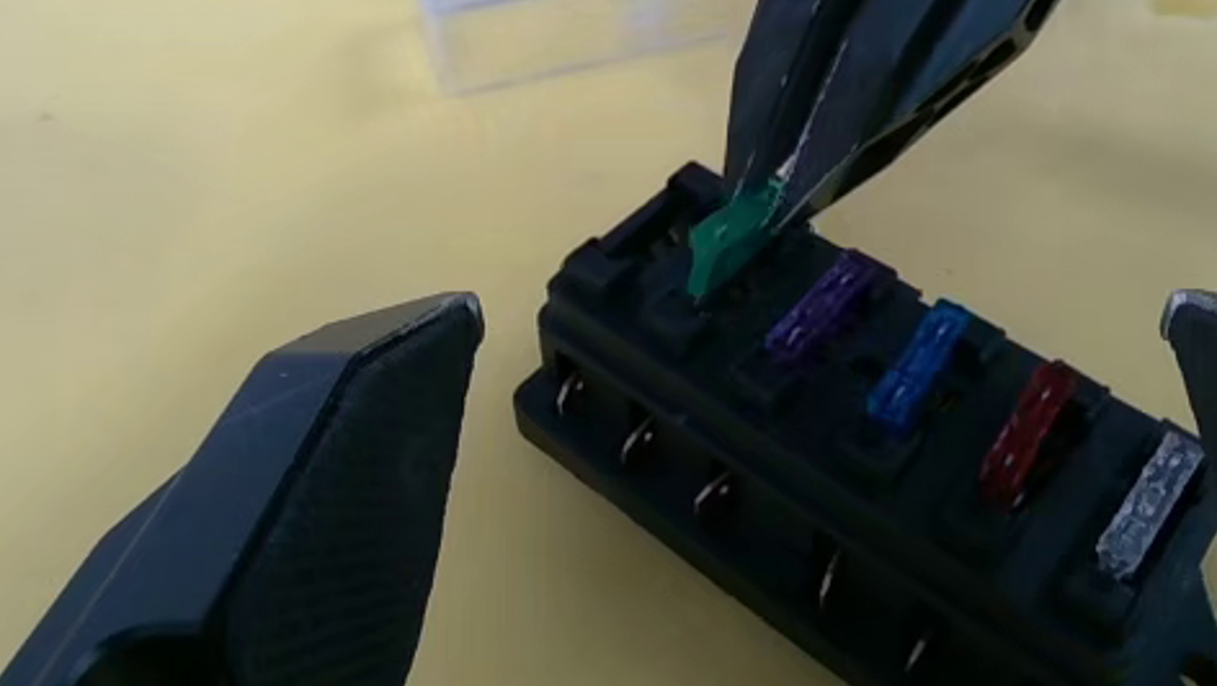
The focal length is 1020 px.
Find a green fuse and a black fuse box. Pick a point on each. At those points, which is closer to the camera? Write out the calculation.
Green fuse: pixel (736, 233), depth ≈ 13.6 cm
Black fuse box: pixel (1040, 653), depth ≈ 11.2 cm
Comparison: 11.2 < 13.6
Closer: black fuse box
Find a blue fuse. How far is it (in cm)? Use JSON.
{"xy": [901, 390], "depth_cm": 12.8}
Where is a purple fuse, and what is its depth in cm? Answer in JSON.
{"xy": [839, 292], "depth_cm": 13.7}
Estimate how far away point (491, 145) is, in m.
0.21
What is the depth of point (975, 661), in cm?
12.4
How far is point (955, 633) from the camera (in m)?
0.12
